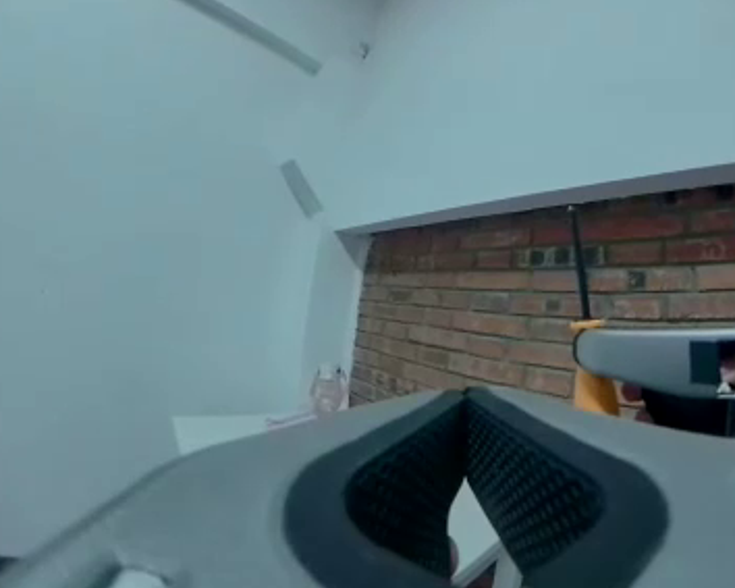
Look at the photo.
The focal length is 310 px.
What's the depth of pixel 281,206 in this frame?
From the lens, pixel 281,206 is about 124.8 centimetres away.
How far off is pixel 729,333 from whoever took this picture?
Relative to the camera, pixel 729,333 sits at a depth of 7.8 centimetres.
Please tell me the depth of pixel 638,354 as seen from the camera.
The photo places pixel 638,354 at a depth of 11.4 centimetres.
From where this photo was taken, how far away is pixel 434,372?
Pixel 434,372 sits 91.9 centimetres from the camera.
Relative to the camera, is pixel 551,169 nearer than pixel 354,402? Reply YES or NO.
YES
how far away is pixel 351,113 from the camera in this shot
Along the camera's viewing axis, pixel 351,113 is 127.8 centimetres out.
